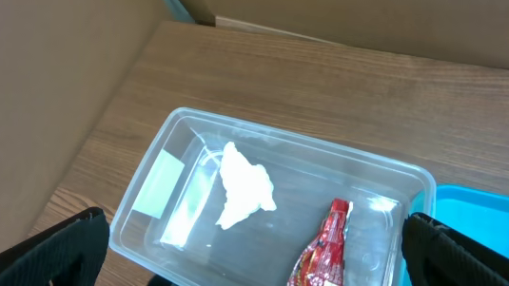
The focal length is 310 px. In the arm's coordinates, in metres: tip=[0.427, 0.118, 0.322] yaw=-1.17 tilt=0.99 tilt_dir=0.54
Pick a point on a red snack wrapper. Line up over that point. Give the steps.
Red snack wrapper: pixel (318, 271)
Where the gripper would land: (309, 272)
Gap right in the picture ≈ 0.009 m
Gap up in the picture ≈ 0.001 m
Picture right, in the arm's axes = (cos(yaw), sin(yaw)) = (cos(-1.17), sin(-1.17)) = (0.390, -0.921)
Picture up, in the arm's axes = (-sin(yaw), cos(yaw)) = (0.921, 0.390)
Move = gap right × picture right + gap up × picture up = 0.009 × (0.390, -0.921) + 0.001 × (0.921, 0.390) = (0.004, -0.008) m
Target = tip + move = (0.427, 0.118) + (0.004, -0.008) = (0.431, 0.110) m
Length of the move = √(0.004² + (-0.008)²) = 0.009 m
Lined up already (within 0.02 m)? 0.009 < 0.02, so yes
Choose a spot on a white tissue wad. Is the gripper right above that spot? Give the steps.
White tissue wad: pixel (246, 181)
Where the gripper would land: (309, 272)
Gap right in the picture ≈ -0.071 m
Gap up in the picture ≈ 0.104 m
Picture right, in the arm's axes = (cos(yaw), sin(yaw)) = (cos(-1.17), sin(-1.17)) = (0.390, -0.921)
Picture up, in the arm's axes = (-sin(yaw), cos(yaw)) = (0.921, 0.390)
Move = gap right × picture right + gap up × picture up = -0.071 × (0.390, -0.921) + 0.104 × (0.921, 0.390) = (0.068, 0.106) m
Target = tip + move = (0.427, 0.118) + (0.068, 0.106) = (0.495, 0.224) m
Length of the move = √(0.068² + 0.106²) = 0.126 m
Lined up (within 0.02 m)? 0.126 ≥ 0.02, so no
